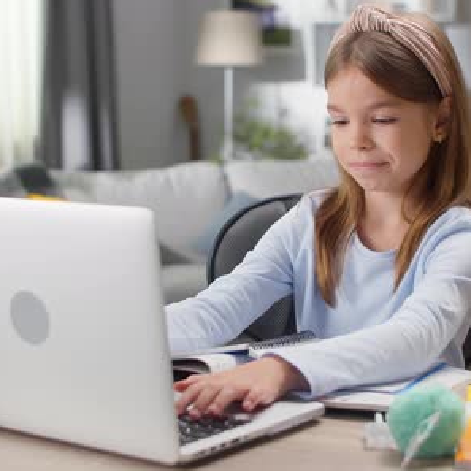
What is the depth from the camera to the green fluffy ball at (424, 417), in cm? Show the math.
Opposite edges: (385, 420), (465, 420)
Physical size parallel to the image plane ≈ 7.5 cm
Apparent size = 465 - 385 = 80 px
Focal length ≈ 1300 px
Depth = focal length · physical size / apparent size = 1300 · 7.5 / 80 = 121.9 cm
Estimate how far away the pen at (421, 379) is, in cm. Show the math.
Opposite edges: (396, 394), (445, 364)
Physical size parallel to the image plane ≈ 6.5 cm
Apparent size = √((445 - 396)² + (394 - 364)²) = 57 px
Depth = focal length · physical size / apparent size = 1300 · 6.5 / 57 = 148.2 cm
